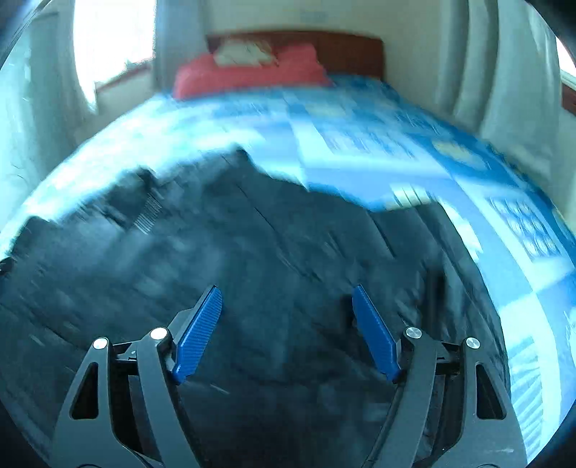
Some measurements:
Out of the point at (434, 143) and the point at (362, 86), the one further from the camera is the point at (362, 86).
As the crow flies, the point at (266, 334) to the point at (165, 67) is 167.8cm.
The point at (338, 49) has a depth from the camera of 102.8cm.
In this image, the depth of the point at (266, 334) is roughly 11.8cm.
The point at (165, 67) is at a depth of 100.8cm.
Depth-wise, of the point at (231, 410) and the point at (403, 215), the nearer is the point at (231, 410).
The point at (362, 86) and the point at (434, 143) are 80.4cm apart.
